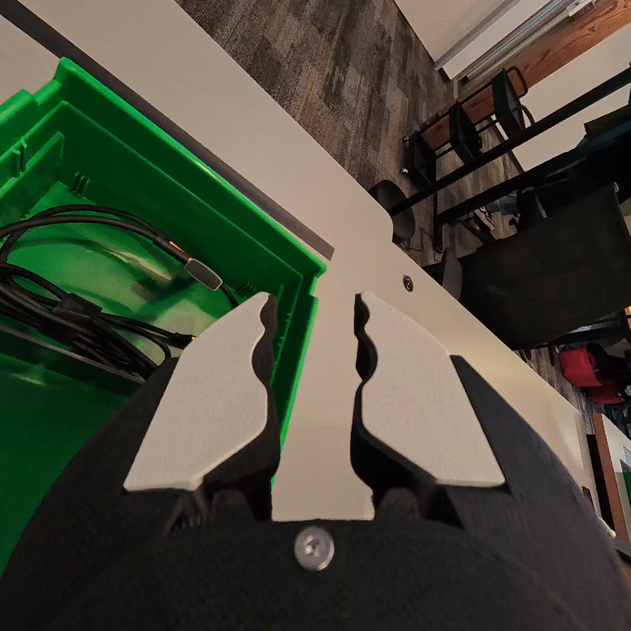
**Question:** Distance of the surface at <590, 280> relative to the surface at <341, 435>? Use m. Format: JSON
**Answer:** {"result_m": 1.06}

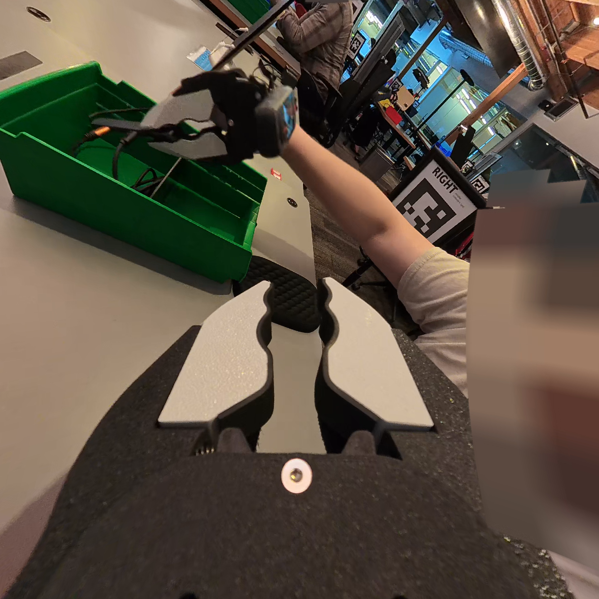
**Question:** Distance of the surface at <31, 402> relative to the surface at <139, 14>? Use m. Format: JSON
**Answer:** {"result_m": 1.18}

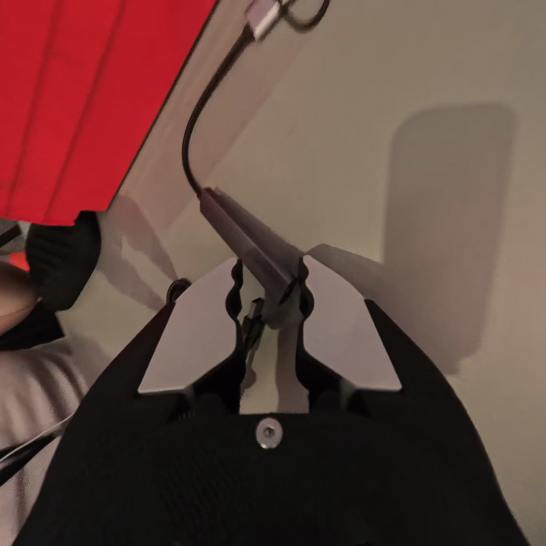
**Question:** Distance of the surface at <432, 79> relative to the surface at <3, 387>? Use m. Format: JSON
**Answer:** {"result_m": 0.53}

